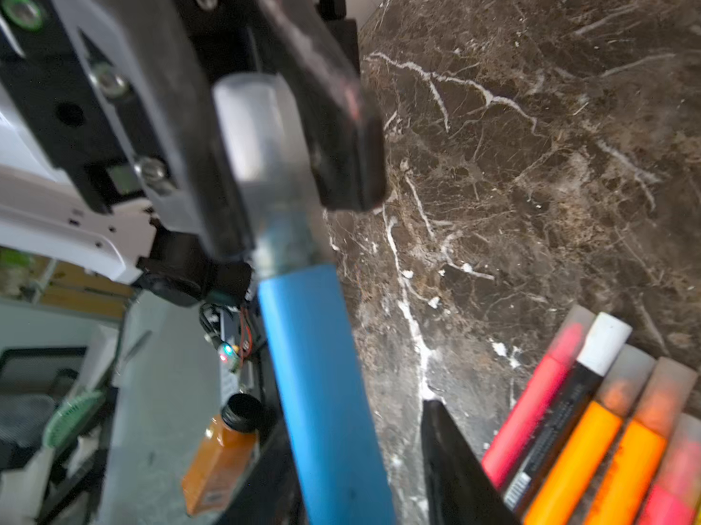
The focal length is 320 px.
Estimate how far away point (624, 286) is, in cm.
19.9
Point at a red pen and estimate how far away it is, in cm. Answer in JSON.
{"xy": [505, 450], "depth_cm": 20.1}
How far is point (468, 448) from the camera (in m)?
0.075
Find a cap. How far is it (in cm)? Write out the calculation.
Position in the image: (620, 388)
Endpoints: (608, 409), (641, 351)
Size in the image = sqrt((641 - 608)**2 + (409 - 351)**2) = 67 px
Actual size ~ 3.5 cm
Distance from the camera = focal length * actual size / size in the image = 320 * 3.5 / 67 = 16.7 cm
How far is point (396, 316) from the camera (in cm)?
29.8
